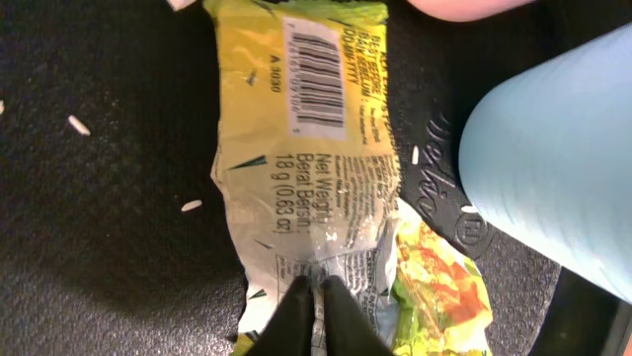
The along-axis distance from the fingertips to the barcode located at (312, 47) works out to 0.9 inches.
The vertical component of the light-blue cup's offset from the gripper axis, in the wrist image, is 1.8 inches up.
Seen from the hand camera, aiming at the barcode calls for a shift up.
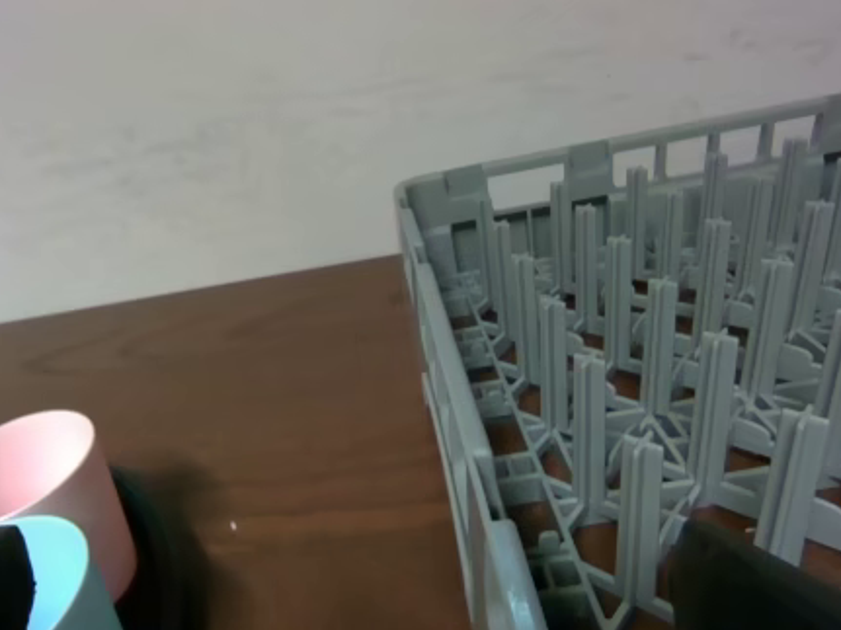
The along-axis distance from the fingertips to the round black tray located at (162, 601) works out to 5.3 inches.
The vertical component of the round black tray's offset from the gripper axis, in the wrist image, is 5.8 inches down.
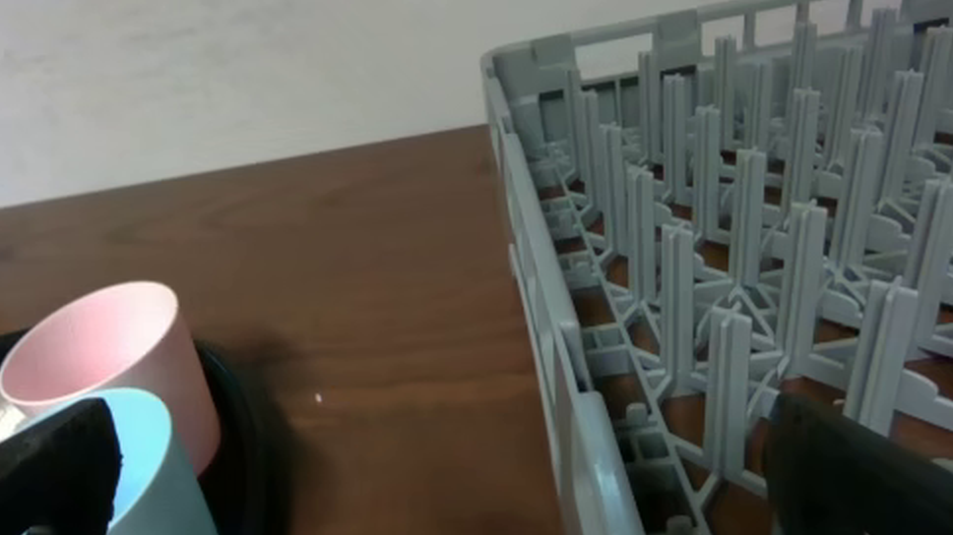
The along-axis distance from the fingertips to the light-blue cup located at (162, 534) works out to 2.9 inches.
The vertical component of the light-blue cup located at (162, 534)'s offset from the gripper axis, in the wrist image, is 4.3 inches down.
